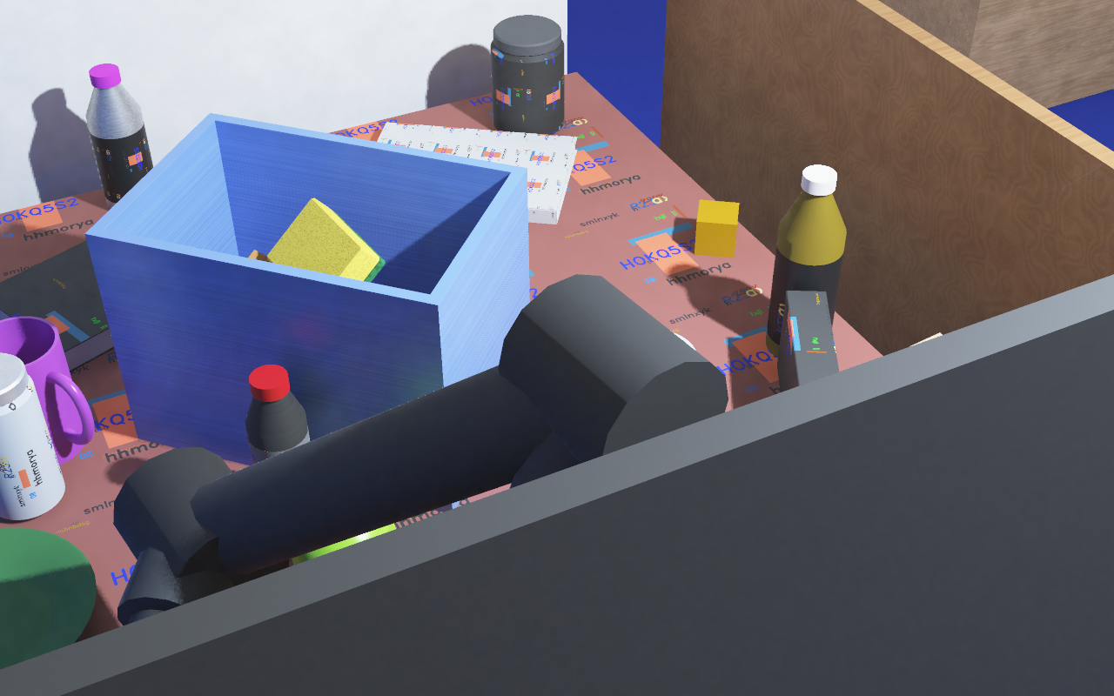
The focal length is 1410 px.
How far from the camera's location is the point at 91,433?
119.6 centimetres

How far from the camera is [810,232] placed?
1.25m

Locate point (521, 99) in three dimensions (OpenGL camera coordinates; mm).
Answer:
(-40, 283, -1609)

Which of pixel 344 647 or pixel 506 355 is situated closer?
pixel 344 647

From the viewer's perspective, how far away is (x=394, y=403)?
3.680 feet

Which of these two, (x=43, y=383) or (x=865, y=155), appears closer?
(x=43, y=383)

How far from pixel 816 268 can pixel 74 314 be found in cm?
70.1

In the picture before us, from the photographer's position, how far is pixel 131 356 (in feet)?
3.90

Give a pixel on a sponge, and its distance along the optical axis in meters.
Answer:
(325, 245), 1.150 meters

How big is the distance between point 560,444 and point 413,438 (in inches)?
3.95

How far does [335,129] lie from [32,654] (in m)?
0.84

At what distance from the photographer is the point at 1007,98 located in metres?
1.28

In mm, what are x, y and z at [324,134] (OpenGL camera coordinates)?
(-203, 186, -1234)

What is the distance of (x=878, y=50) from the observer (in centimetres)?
143.3

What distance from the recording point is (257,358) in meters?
1.14

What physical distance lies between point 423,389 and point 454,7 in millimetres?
747

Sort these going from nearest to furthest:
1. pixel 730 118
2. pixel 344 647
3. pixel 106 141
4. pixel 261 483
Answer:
pixel 344 647 → pixel 261 483 → pixel 106 141 → pixel 730 118

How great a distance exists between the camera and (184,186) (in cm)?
122.6

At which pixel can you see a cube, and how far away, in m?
(716, 228), 1.446 m
